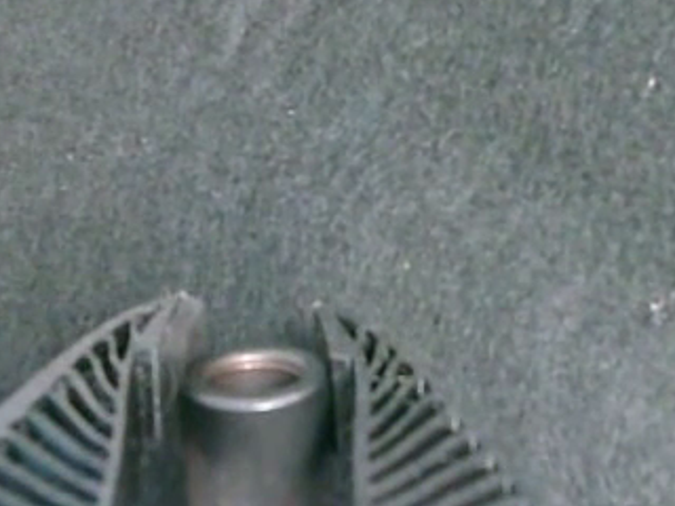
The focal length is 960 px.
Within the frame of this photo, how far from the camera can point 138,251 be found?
16.7cm

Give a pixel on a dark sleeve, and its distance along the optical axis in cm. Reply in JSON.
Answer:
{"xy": [254, 494], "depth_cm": 11.8}

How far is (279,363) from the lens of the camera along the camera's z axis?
12.4 centimetres

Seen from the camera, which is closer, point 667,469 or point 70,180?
point 667,469

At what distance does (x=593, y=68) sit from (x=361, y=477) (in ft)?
0.242

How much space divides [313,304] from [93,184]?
0.051 m

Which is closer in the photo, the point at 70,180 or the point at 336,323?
the point at 336,323

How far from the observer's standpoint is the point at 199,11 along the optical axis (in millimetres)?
171

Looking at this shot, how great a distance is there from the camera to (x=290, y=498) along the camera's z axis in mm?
119

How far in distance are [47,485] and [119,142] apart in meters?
0.089

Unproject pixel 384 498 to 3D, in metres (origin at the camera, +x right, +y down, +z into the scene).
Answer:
(0.005, 0.024, 0.098)

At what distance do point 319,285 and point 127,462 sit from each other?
56mm

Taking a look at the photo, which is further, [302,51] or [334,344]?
[302,51]

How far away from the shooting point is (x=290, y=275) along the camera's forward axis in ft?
0.508

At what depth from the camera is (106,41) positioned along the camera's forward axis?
0.582 ft

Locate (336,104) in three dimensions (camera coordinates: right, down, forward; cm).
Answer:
(0.0, -2.5, 15.7)

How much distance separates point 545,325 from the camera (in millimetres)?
138

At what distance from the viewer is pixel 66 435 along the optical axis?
0.340 feet
